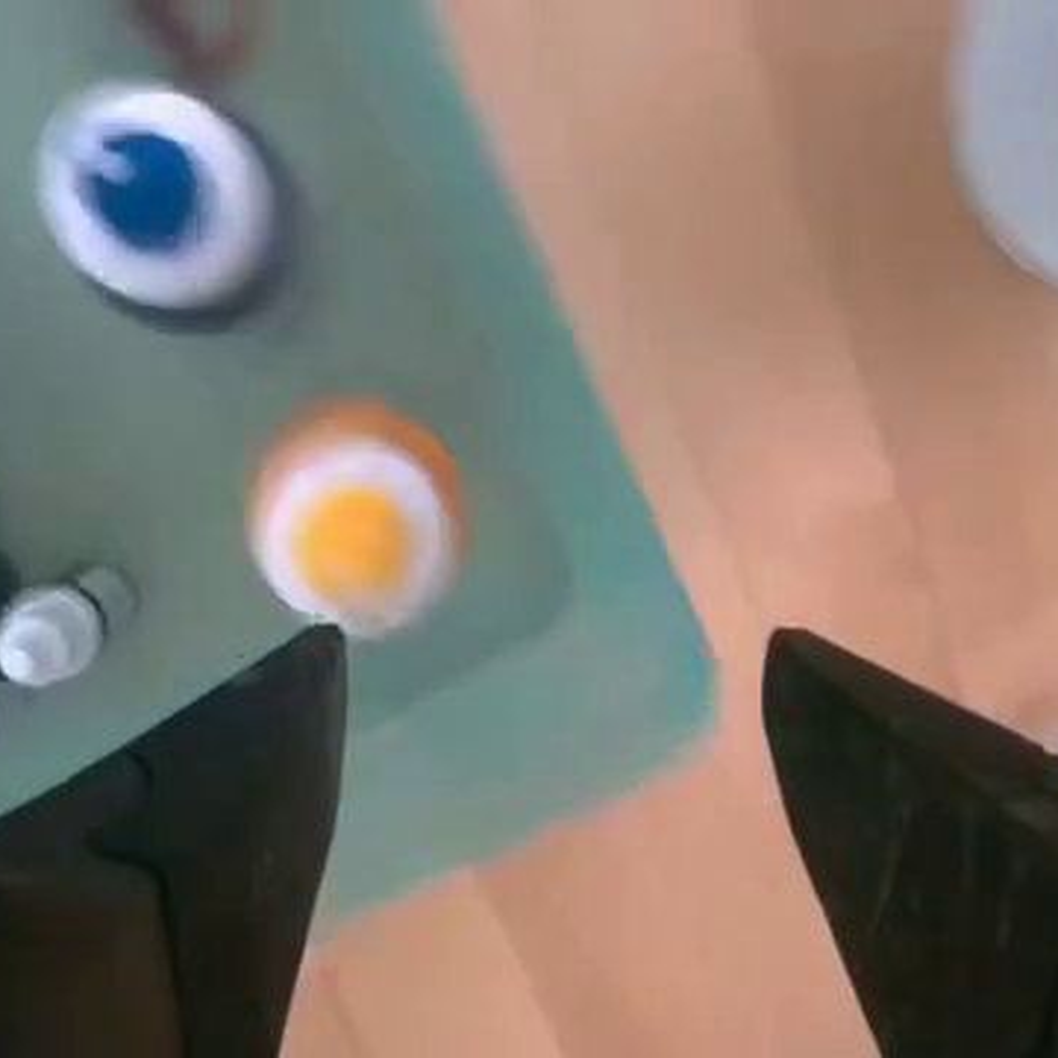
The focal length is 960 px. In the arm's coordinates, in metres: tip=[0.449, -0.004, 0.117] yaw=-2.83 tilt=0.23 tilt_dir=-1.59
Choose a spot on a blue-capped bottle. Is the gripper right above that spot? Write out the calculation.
Blue-capped bottle: at (151, 186)
Spot straight below the gripper: (479, 531)
Error right in the image: about -0.049 m
Error up in the image: about 0.059 m
Image right, in the arm's axes = (cos(yaw), sin(yaw)) = (cos(-2.83), sin(-2.83)) = (-0.952, -0.307)
Image up, in the arm's axes = (-sin(yaw), cos(yaw)) = (0.307, -0.952)
Move = error right * image right + error up * image up = -0.049 * (-0.952, -0.307) + 0.059 * (0.307, -0.952) = (0.065, -0.041) m
New position = tip + move = (0.449, -0.004) + (0.065, -0.041) = (0.514, -0.045) m
Distance to move = sqrt(0.065^2 + (-0.041)^2) = 0.077 m
Lined up (within 0.02 m)? 0.077 >= 0.02, so no
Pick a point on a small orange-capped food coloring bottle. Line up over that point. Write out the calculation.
Small orange-capped food coloring bottle: at (354, 527)
Spot straight below the gripper: (479, 531)
Error right in the image: about -0.025 m
Error up in the image: about 0.015 m
Image right, in the arm's axes = (cos(yaw), sin(yaw)) = (cos(-2.83), sin(-2.83)) = (-0.952, -0.307)
Image up, in the arm's axes = (-sin(yaw), cos(yaw)) = (0.307, -0.952)
Move = error right * image right + error up * image up = -0.025 * (-0.952, -0.307) + 0.015 * (0.307, -0.952) = (0.028, -0.007) m
New position = tip + move = (0.449, -0.004) + (0.028, -0.007) = (0.477, -0.011) m
Distance to move = sqrt(0.028^2 + (-0.007)^2) = 0.029 m
Lined up before the move (within 0.02 m)? 0.029 >= 0.02, so no
